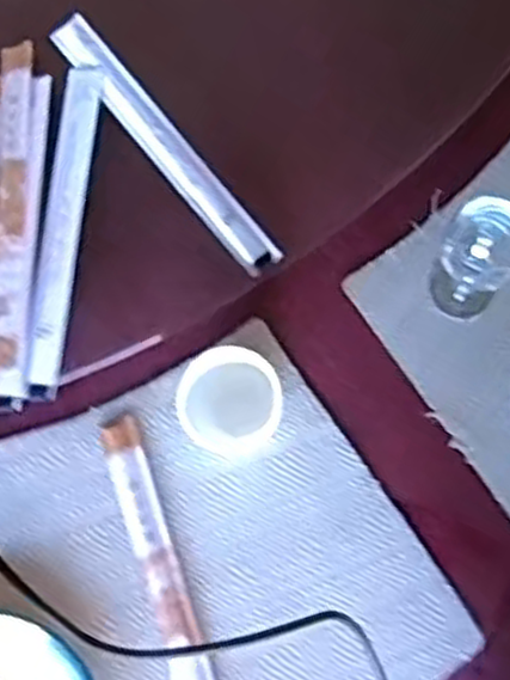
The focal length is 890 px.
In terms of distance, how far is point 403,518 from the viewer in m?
0.678

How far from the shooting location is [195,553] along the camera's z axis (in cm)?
68.3

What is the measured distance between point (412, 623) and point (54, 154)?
454 mm

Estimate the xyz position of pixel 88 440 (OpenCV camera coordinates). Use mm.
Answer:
(-127, 77, 707)

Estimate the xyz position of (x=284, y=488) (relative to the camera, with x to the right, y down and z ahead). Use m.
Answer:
(0.024, 0.113, 0.691)

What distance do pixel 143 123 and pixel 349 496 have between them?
1.099 feet

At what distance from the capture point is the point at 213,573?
679 mm

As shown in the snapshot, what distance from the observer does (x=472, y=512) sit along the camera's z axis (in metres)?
0.676

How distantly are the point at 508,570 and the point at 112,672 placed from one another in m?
0.298

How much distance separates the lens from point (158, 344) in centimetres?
72.2

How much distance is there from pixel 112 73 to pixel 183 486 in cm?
33.6

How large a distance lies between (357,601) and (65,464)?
0.245m

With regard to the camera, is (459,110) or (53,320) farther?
(459,110)

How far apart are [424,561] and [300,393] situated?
156mm

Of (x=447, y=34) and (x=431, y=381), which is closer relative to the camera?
(x=431, y=381)

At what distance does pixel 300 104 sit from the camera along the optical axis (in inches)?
31.48

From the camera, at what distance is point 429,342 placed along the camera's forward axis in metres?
0.700

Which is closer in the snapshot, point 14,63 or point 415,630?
point 415,630

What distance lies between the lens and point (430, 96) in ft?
2.535

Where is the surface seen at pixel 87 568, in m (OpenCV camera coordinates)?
(-0.124, 0.170, 0.691)

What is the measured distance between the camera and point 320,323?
0.712 meters
